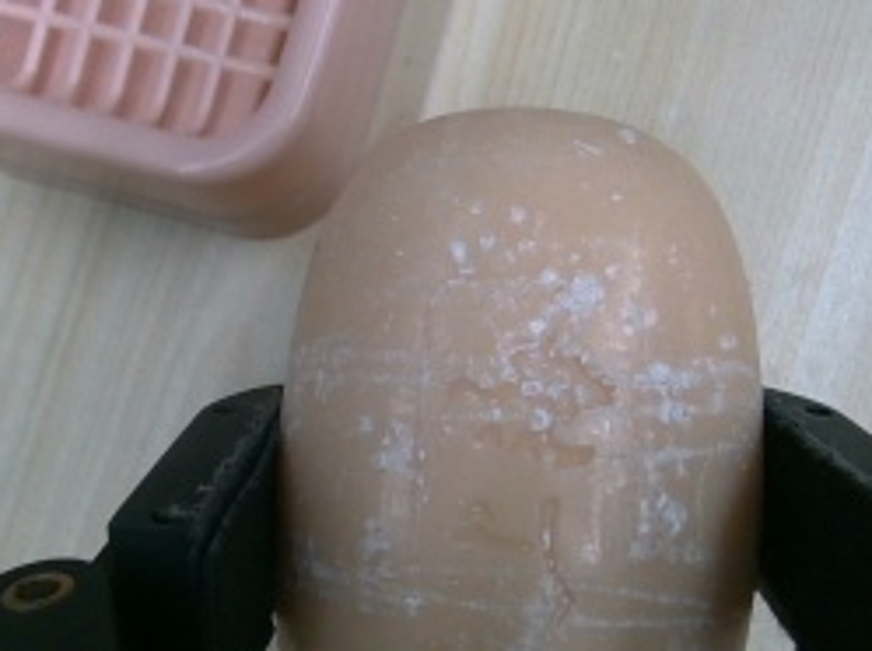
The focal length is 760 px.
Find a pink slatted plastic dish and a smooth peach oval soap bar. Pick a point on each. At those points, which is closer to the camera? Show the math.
Pink slatted plastic dish: pixel (134, 78), depth ~ 12.8 cm
Smooth peach oval soap bar: pixel (527, 446), depth ~ 7.4 cm
Comparison: 7.4 < 12.8
Closer to the camera: smooth peach oval soap bar
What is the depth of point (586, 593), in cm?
7.4
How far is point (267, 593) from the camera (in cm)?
8.4
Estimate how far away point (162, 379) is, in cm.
15.5
